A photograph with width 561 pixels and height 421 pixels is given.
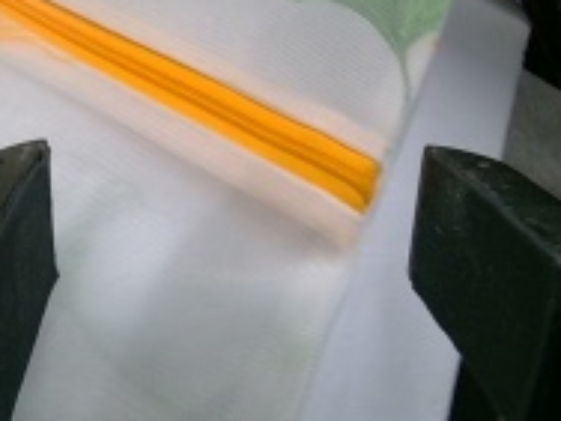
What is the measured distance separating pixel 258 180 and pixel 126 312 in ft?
0.14

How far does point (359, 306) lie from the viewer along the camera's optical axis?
13.9 centimetres

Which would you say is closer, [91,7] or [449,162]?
[449,162]

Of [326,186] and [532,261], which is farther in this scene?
[326,186]

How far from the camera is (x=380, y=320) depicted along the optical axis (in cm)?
14.0

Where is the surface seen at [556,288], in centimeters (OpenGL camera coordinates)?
(2.9, -0.8, -7.6)

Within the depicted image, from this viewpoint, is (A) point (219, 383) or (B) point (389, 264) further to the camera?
(B) point (389, 264)

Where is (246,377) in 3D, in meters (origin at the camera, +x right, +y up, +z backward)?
(-0.007, -0.030, -0.119)

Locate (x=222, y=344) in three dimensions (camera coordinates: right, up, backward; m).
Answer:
(-0.011, -0.025, -0.120)

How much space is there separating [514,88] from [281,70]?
0.08 m

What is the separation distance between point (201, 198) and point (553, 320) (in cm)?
7.7

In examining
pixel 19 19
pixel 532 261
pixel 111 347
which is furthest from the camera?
pixel 19 19

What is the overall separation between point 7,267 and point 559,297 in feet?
0.20

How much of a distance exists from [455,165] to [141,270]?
0.06 metres

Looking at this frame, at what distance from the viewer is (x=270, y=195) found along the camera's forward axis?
0.14m

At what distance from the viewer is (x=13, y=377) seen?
0.07 m

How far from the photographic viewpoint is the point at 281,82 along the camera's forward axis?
0.535 feet

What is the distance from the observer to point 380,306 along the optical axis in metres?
0.14

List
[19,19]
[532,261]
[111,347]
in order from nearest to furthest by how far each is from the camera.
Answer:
[532,261] < [111,347] < [19,19]

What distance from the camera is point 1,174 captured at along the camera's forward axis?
0.08 metres

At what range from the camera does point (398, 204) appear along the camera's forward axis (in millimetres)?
160

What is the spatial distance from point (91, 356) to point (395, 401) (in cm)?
6.0

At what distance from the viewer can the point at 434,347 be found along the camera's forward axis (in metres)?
0.14
